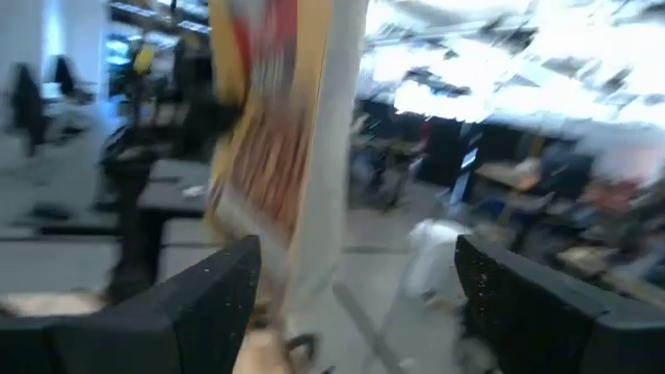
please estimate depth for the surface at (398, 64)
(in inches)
approx. 188.9 inches

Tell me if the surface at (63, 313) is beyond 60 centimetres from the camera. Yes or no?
yes

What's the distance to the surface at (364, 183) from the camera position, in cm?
approx. 537.5 centimetres

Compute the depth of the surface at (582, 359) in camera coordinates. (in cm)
approx. 6.0 centimetres

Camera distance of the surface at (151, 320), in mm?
approx. 58 millimetres

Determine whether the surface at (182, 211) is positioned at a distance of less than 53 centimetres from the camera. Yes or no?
no

